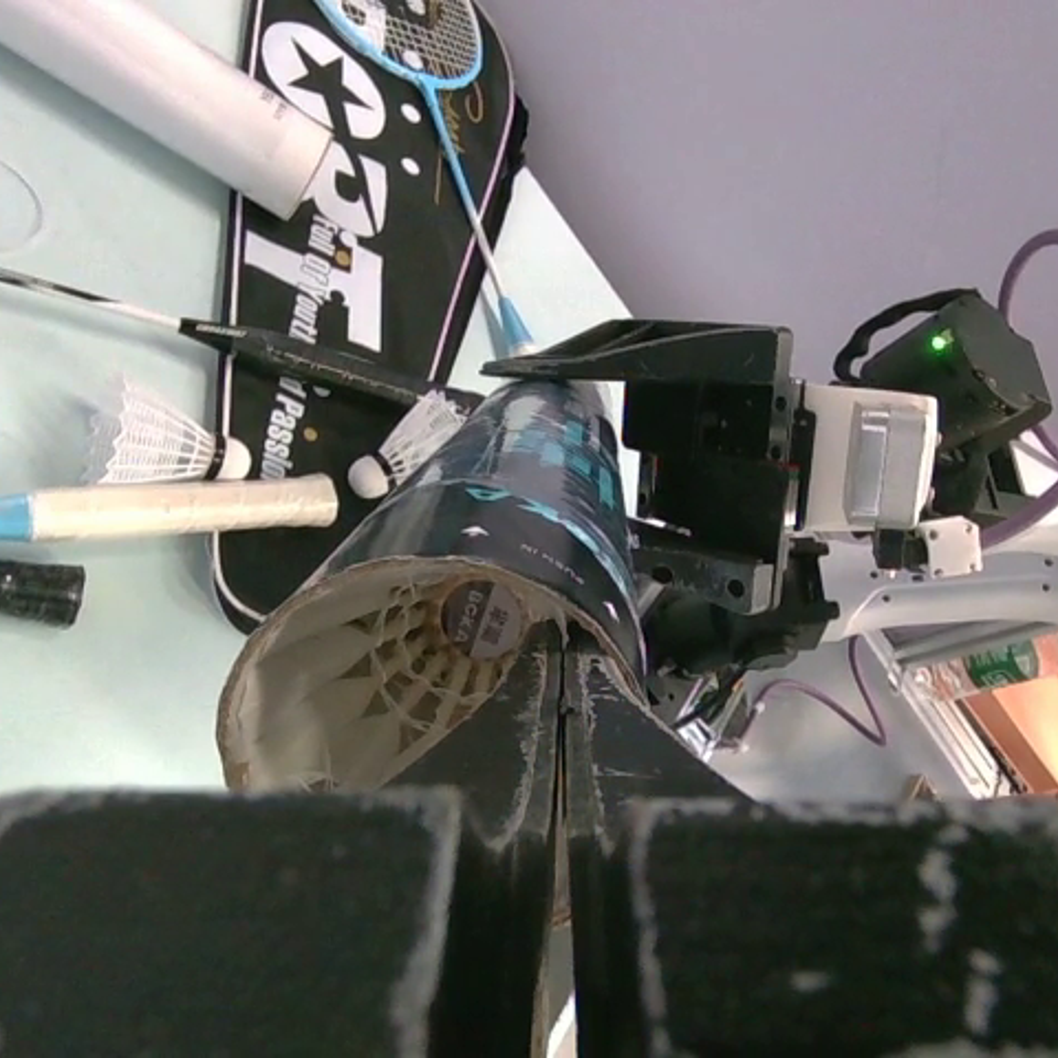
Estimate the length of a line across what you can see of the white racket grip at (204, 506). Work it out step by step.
Physical size ≈ 15.5 cm
Opposite edges: (31, 516), (335, 499)
Size in pixels = √((335 - 31)² + (516 - 499)²) = 304 px
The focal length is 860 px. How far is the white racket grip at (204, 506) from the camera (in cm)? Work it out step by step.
Depth = focal length × physical size / size in pixels = 860 × 15.5 / 304 = 43.8 cm
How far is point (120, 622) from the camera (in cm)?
43.6
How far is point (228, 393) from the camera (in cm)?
50.8
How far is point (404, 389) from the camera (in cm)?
57.6
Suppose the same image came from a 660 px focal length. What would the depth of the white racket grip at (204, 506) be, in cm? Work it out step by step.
Depth = focal length × physical size / size in pixels = 660 × 15.5 / 304 = 33.7 cm
